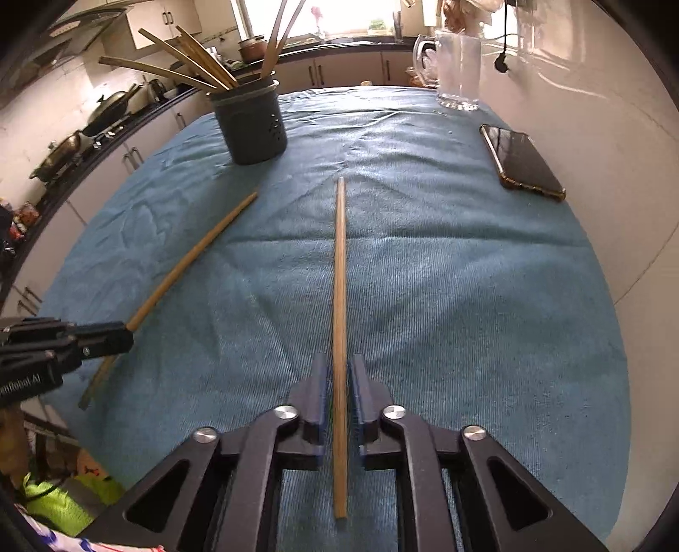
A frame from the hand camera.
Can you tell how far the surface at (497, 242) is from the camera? 15.9 centimeters
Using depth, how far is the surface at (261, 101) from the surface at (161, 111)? 129.4 centimeters
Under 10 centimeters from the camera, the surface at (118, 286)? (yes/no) no
